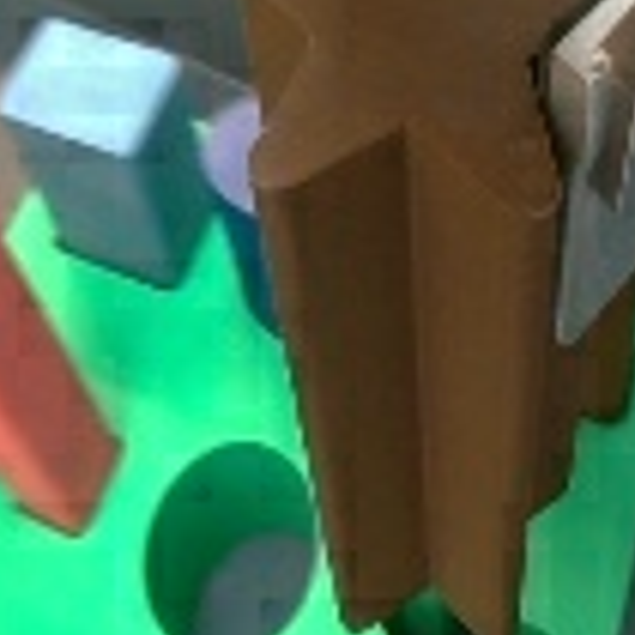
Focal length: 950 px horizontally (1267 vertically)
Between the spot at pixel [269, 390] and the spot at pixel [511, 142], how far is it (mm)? Estimated: 201 mm.
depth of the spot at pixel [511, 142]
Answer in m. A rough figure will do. Estimated at 0.11 m.
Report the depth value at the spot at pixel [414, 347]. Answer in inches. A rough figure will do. 5 in from the camera.
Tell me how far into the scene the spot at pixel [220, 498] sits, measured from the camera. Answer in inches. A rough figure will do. Looks like 12 in.
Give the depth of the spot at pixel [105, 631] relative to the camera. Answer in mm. Approximately 277 mm.
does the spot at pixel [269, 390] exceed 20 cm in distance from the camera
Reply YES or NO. YES
